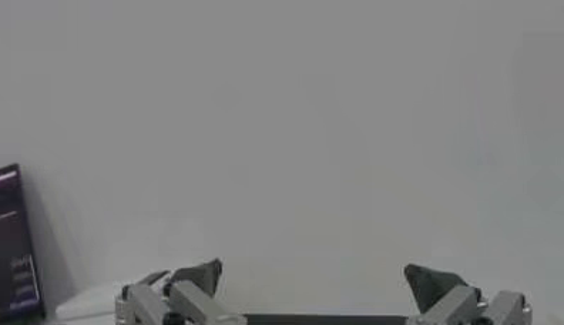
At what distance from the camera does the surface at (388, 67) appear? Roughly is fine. About 63 centimetres
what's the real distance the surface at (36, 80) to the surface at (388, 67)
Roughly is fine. About 55 centimetres
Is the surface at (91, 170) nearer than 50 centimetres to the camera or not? No
